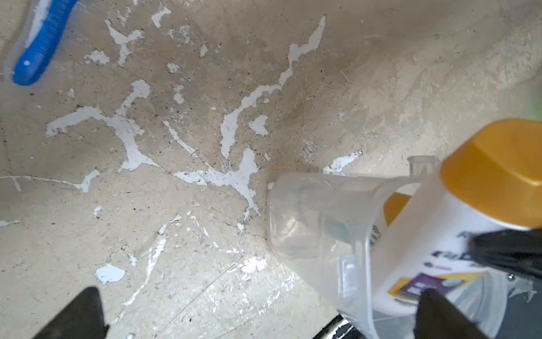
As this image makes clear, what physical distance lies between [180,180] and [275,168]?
74 millimetres

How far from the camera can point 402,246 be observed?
138 mm

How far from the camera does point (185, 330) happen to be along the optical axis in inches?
10.67

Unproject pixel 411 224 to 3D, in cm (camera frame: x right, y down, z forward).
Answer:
(4.8, 1.7, 13.2)

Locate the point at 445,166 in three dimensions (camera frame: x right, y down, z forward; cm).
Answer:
(5.3, -0.2, 11.3)

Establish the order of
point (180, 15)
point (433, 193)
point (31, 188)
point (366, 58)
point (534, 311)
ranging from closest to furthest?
point (433, 193) → point (31, 188) → point (180, 15) → point (366, 58) → point (534, 311)

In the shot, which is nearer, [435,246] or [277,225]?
[435,246]

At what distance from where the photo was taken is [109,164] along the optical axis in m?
0.25

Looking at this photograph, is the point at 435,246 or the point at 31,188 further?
the point at 31,188

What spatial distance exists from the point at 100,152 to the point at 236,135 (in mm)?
96

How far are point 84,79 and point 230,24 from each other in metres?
0.11

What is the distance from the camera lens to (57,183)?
0.780 ft

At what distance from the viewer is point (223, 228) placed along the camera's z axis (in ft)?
0.91

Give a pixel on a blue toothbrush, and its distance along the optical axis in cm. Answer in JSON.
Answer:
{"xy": [59, 11], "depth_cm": 21.9}

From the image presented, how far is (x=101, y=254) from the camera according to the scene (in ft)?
0.82

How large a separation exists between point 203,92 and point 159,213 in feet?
0.29

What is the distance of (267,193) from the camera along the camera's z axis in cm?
28.7

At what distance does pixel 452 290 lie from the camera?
14.8 centimetres
